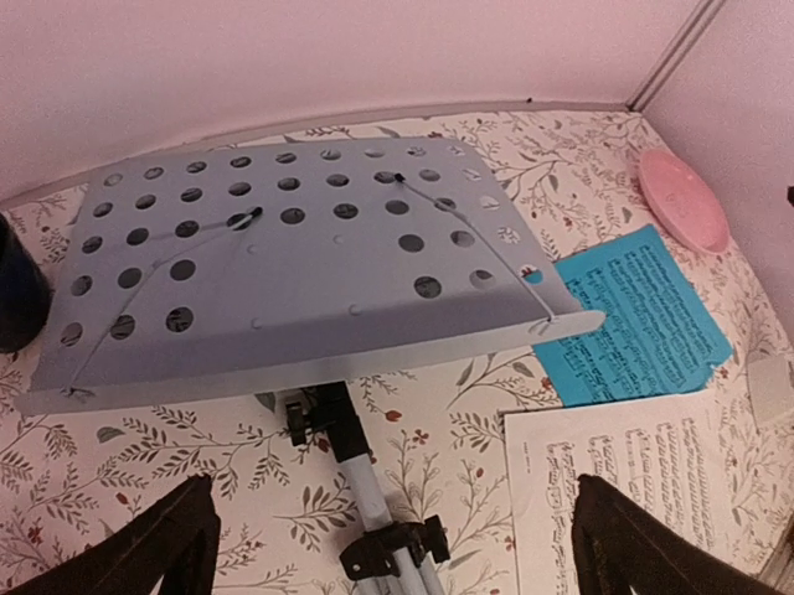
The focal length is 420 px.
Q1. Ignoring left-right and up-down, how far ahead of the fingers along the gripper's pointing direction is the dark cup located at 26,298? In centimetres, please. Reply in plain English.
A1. Along the tool axis, the dark cup located at 26,298 sits beyond the tool tip by 14.9 centimetres.

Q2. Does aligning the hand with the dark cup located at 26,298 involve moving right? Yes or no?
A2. No.

